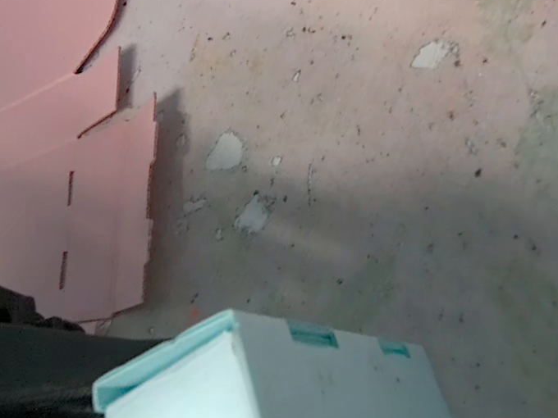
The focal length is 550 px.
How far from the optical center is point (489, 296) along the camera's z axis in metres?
0.175

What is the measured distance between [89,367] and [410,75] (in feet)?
0.485

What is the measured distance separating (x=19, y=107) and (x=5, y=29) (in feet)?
0.251

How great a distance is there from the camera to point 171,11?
30.8 centimetres

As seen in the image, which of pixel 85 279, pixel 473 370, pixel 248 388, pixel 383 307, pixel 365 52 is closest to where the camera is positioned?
pixel 248 388

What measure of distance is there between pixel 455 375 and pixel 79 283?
0.677ft

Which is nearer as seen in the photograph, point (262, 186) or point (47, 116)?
point (262, 186)

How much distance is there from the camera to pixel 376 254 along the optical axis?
20.2 centimetres

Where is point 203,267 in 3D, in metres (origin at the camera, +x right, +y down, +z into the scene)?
(-0.033, 0.026, 0.252)

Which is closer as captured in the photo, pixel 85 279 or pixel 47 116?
pixel 85 279

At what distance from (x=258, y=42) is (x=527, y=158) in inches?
5.35

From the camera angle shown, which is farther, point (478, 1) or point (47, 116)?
point (47, 116)

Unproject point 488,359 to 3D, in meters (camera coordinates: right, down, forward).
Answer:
(0.066, 0.045, 0.171)

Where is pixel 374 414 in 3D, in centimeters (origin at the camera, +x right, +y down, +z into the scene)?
(2.3, 4.6, 13.0)

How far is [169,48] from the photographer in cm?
30.2

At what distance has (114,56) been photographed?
32.4 centimetres

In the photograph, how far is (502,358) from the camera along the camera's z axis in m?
0.169

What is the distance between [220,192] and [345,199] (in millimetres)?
67

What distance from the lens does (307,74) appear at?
0.791 feet

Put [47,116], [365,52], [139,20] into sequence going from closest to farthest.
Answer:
[365,52] → [139,20] → [47,116]

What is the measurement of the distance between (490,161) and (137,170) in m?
0.179

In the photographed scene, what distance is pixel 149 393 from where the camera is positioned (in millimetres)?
112

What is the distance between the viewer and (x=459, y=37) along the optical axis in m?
0.202
